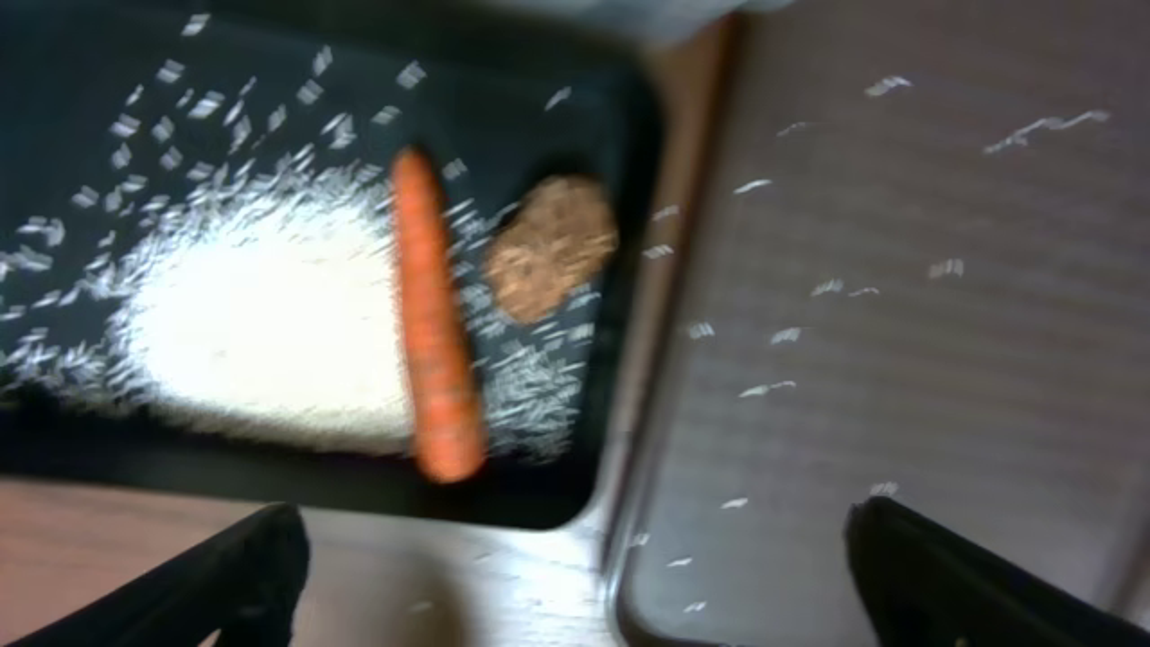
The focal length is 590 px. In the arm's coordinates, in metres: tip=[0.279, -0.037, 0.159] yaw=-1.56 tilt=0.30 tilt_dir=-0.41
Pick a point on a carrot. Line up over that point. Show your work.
Carrot: at (444, 396)
Where the gripper would land: (529, 331)
Gap right in the image ≈ -0.035 m
Gap up in the image ≈ -0.022 m
Image right, in the arm's axes = (cos(yaw), sin(yaw)) = (cos(-1.56), sin(-1.56)) = (0.011, -1.000)
Image up, in the arm's axes = (-sin(yaw), cos(yaw)) = (1.000, 0.011)
Move = gap right × image right + gap up × image up = -0.035 × (0.011, -1.000) + (-0.022) × (1.000, 0.011) = (-0.022, 0.035) m
Goal = tip + move = (0.279, -0.037) + (-0.022, 0.035) = (0.257, -0.002) m
Length of the move = √((-0.022)² + 0.035²) = 0.041 m
Lined up before the move (within 0.02 m)? 0.041 ≥ 0.02, so no
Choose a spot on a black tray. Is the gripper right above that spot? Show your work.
Black tray: at (74, 44)
Where the gripper would land: (529, 331)
Gap right in the image ≈ -0.171 m
Gap up in the image ≈ 0.113 m
Image right, in the arm's axes = (cos(yaw), sin(yaw)) = (cos(-1.56), sin(-1.56)) = (0.011, -1.000)
Image up, in the arm's axes = (-sin(yaw), cos(yaw)) = (1.000, 0.011)
Move = gap right × image right + gap up × image up = -0.171 × (0.011, -1.000) + 0.113 × (1.000, 0.011) = (0.111, 0.172) m
Goal = tip + move = (0.279, -0.037) + (0.111, 0.172) = (0.390, 0.135) m
Length of the move = √(0.111² + 0.172²) = 0.205 m
Lined up (within 0.02 m)? 0.205 ≥ 0.02, so no
